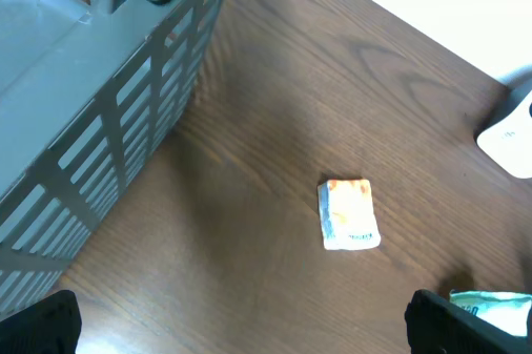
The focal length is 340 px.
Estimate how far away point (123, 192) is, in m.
0.337
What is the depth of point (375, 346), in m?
0.361
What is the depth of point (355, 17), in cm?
48.5
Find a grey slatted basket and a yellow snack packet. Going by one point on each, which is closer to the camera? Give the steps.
Grey slatted basket: pixel (0, 269), depth ≈ 15.4 cm
Yellow snack packet: pixel (350, 234), depth ≈ 36.1 cm
Comparison: 15.4 < 36.1
Closer to the camera: grey slatted basket
